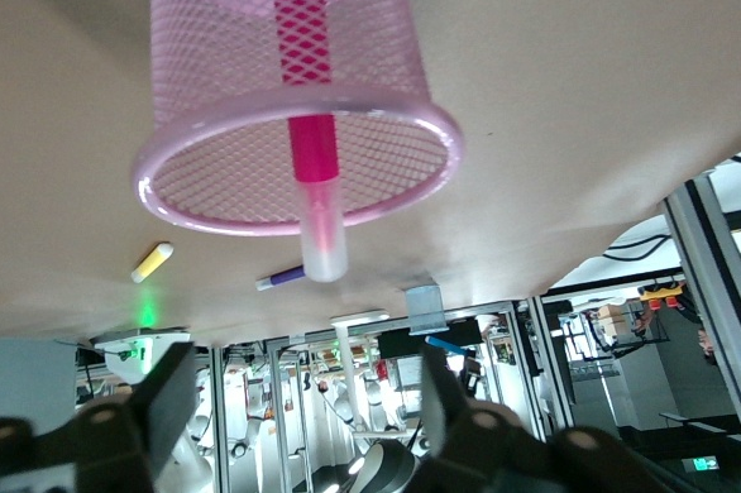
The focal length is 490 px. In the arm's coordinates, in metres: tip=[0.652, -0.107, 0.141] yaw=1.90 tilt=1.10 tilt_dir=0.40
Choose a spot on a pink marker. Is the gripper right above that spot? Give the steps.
Pink marker: pixel (309, 154)
Where the gripper would land: (266, 34)
Offset right in the image ≈ 0.012 m
Offset up in the image ≈ 0.037 m, after correcting for the viewing angle (in raw pixels, the point is below the landing spot)
Image right, in the arm's axes = (cos(yaw), sin(yaw)) = (cos(1.90), sin(1.90)) = (-0.323, 0.946)
Image up, in the arm's axes = (-sin(yaw), cos(yaw)) = (-0.946, -0.323)
Move = offset right × image right + offset up × image up = 0.012 × (-0.323, 0.946) + 0.037 × (-0.946, -0.323) = (-0.039, -0.001) m
New position = tip + move = (0.652, -0.107) + (-0.039, -0.001) = (0.613, -0.108) m
Length of the move = √((-0.039)² + (-0.001)²) = 0.039 m
Lined up (within 0.02 m)? 0.039 ≥ 0.02, so no
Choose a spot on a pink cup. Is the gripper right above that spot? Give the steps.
Pink cup: pixel (221, 39)
Where the gripper would land: (266, 34)
Offset right in the image ≈ -0.003 m
Offset up in the image ≈ 0.089 m
Image right, in the arm's axes = (cos(yaw), sin(yaw)) = (cos(1.90), sin(1.90)) = (-0.323, 0.946)
Image up, in the arm's axes = (-sin(yaw), cos(yaw)) = (-0.946, -0.323)
Move = offset right × image right + offset up × image up = -0.003 × (-0.323, 0.946) + 0.089 × (-0.946, -0.323) = (-0.083, -0.032) m
New position = tip + move = (0.652, -0.107) + (-0.083, -0.032) = (0.569, -0.139) m
Length of the move = √((-0.083)² + (-0.032)²) = 0.089 m
Lined up (within 0.02 m)? 0.089 ≥ 0.02, so no
